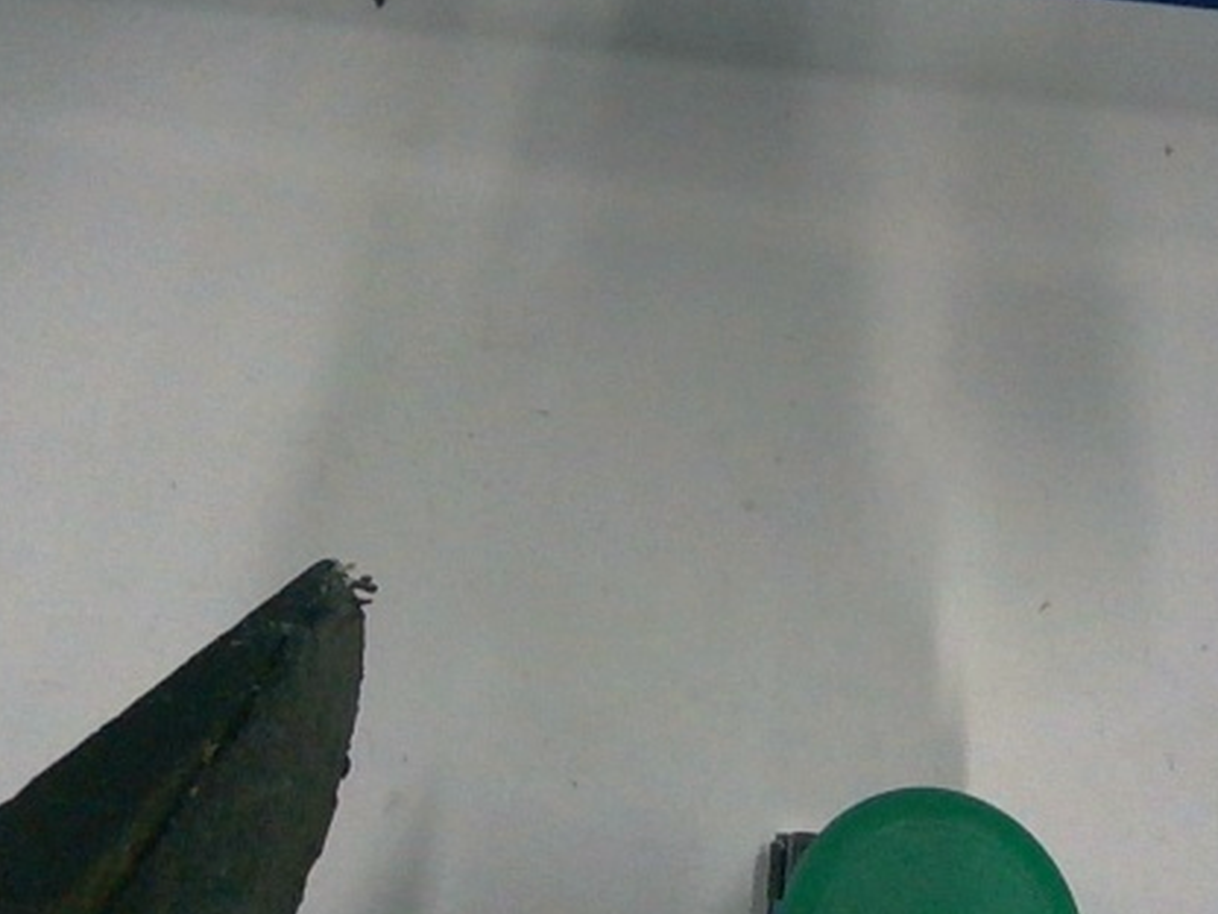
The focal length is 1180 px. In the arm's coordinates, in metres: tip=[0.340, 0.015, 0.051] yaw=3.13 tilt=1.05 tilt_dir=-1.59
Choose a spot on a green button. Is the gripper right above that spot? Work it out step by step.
Green button: pixel (935, 903)
Where the gripper would land: (779, 815)
Offset right in the picture ≈ 0.015 m
Offset up in the picture ≈ -0.020 m
Picture right, in the arm's axes = (cos(yaw), sin(yaw)) = (cos(3.13), sin(3.13)) = (-1.000, 0.012)
Picture up, in the arm's axes = (-sin(yaw), cos(yaw)) = (-0.012, -1.000)
Move = offset right × picture right + offset up × picture up = 0.015 × (-1.000, 0.012) + (-0.020) × (-0.012, -1.000) = (-0.015, 0.020) m
Goal = tip + move = (0.340, 0.015) + (-0.015, 0.020) = (0.325, 0.035) m
Length of the move = √((-0.015)² + 0.020²) = 0.025 m
Lined up (within 0.02 m)? 0.025 ≥ 0.02, so no
